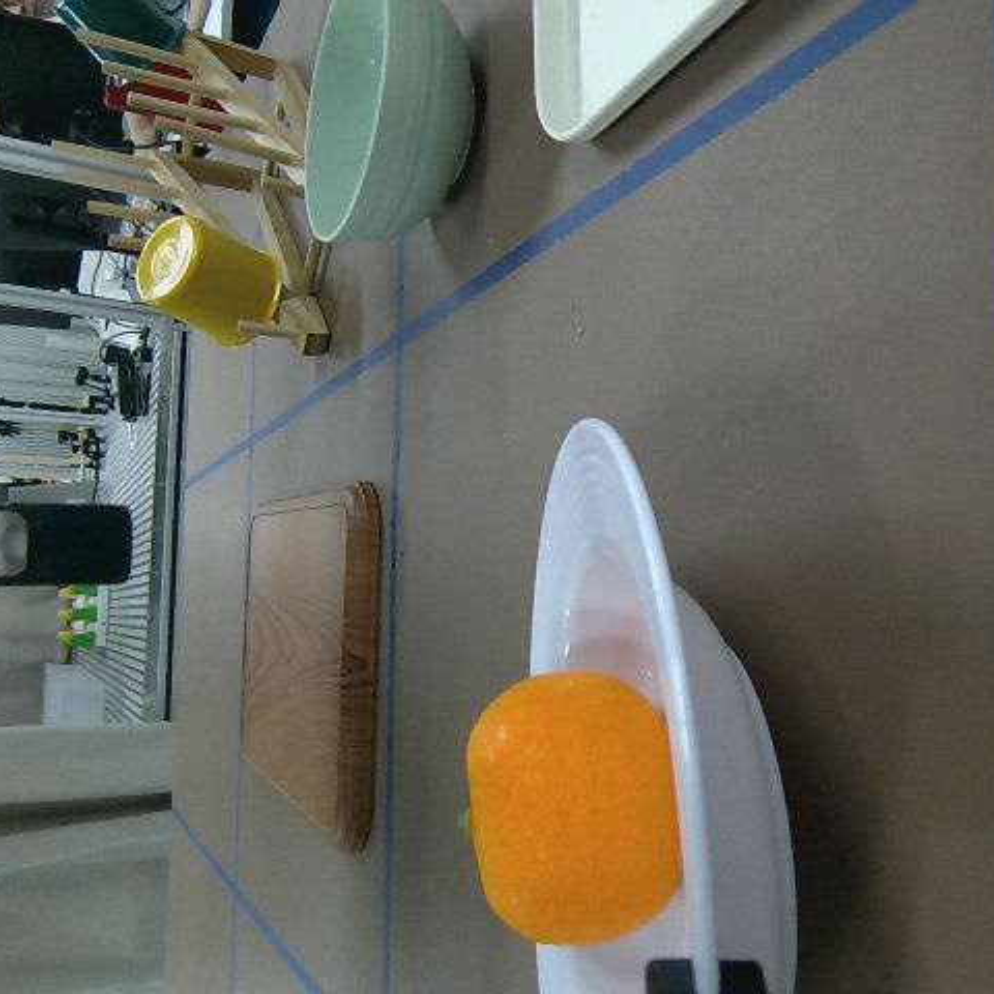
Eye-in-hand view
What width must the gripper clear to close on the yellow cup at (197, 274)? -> 66 mm
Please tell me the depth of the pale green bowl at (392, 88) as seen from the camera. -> 411 mm
